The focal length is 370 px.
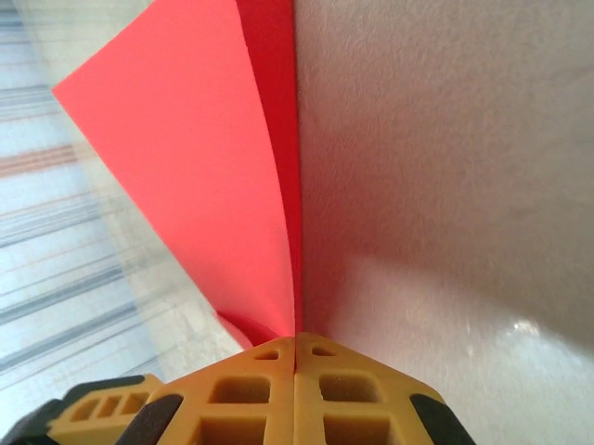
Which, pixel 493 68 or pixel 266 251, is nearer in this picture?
pixel 493 68

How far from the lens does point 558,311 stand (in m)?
0.075

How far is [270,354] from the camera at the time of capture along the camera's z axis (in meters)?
0.081

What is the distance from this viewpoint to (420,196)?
93mm

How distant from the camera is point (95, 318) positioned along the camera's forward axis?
0.625 m

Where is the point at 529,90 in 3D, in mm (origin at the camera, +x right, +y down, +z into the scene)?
(43, -24, 66)

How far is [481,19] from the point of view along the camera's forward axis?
6.9 centimetres

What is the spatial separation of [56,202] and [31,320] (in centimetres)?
19.3

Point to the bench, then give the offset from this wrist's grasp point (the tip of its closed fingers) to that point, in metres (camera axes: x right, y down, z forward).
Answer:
(445, 185), offset (0.035, -0.042, -0.008)

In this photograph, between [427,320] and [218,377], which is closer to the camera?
[218,377]

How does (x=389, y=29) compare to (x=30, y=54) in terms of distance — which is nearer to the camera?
(x=389, y=29)

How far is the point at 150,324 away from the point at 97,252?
0.565 ft

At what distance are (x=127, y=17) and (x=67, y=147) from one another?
0.493m

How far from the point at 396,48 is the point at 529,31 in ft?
0.092

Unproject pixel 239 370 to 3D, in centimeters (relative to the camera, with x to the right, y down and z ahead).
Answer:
(-1.1, 3.0, 7.2)

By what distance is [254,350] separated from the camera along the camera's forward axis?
8.2 cm

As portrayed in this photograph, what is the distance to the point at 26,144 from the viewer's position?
581mm

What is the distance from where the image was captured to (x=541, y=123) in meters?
0.067
